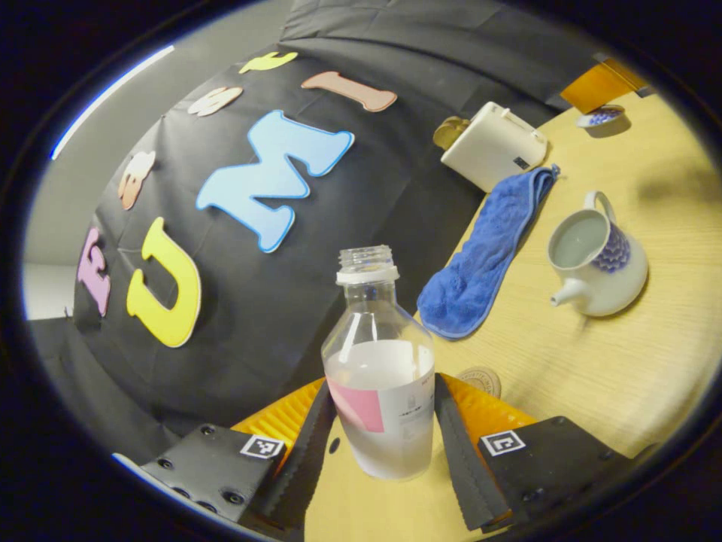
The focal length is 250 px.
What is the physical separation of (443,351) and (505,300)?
0.13 metres

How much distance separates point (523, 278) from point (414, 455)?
278 mm

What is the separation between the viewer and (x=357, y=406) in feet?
0.33

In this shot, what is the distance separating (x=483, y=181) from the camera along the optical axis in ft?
1.65

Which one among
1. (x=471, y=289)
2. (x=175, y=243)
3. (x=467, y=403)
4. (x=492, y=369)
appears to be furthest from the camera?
(x=175, y=243)

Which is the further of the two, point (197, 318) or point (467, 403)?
point (197, 318)

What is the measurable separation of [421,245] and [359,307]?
0.48 metres

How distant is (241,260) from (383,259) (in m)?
0.52

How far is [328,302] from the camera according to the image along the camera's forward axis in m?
0.56

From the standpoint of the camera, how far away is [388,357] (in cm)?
10.2

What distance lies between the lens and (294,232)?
546 millimetres

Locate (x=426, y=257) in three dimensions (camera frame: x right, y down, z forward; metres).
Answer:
(0.157, -0.037, 0.567)

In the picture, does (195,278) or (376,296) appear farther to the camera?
(195,278)

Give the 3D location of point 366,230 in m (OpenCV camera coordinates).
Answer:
(0.013, -0.107, 0.557)

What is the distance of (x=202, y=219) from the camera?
530mm

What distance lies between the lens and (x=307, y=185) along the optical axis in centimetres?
54.4

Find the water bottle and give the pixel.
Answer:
(380, 376)

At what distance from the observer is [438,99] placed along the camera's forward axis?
567mm
